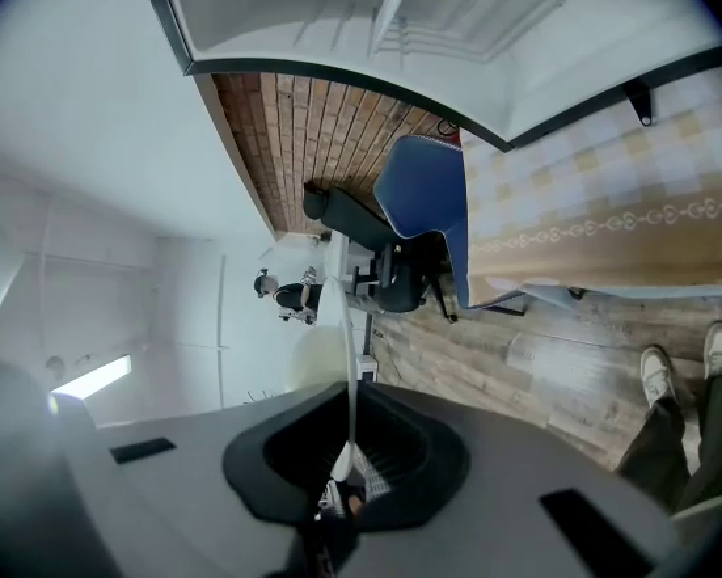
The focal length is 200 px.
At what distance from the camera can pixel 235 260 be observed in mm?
2156

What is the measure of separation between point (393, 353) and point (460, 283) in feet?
5.437

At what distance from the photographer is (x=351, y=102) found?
518mm

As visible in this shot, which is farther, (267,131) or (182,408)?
(182,408)

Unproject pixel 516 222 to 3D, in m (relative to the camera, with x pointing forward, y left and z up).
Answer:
(0.255, -0.244, 0.102)

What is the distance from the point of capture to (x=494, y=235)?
29.7 centimetres

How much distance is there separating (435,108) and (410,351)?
196.6cm

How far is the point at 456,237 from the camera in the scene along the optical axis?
2.618 feet

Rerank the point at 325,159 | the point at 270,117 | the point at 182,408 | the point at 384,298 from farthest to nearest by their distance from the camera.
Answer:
the point at 182,408 → the point at 384,298 → the point at 325,159 → the point at 270,117

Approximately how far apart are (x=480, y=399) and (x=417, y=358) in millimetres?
753

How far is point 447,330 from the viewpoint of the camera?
55.50 inches

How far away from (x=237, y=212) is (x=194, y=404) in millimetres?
2684

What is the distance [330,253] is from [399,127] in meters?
1.495

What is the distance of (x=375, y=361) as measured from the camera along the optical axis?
277.7 cm

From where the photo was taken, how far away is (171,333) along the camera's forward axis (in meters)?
1.899

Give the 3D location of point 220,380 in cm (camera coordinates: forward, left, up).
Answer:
(212.6, 182.6, -122.9)

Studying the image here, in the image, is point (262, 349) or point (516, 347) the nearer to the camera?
point (516, 347)

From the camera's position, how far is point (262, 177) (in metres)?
1.024

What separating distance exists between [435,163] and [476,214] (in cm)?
30.4

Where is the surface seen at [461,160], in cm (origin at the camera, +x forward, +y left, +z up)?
(47.4, -29.4, 36.5)

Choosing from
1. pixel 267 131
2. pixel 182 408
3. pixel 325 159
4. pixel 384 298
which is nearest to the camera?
pixel 267 131

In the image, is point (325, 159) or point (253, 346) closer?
point (325, 159)

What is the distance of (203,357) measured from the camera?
2.057 metres
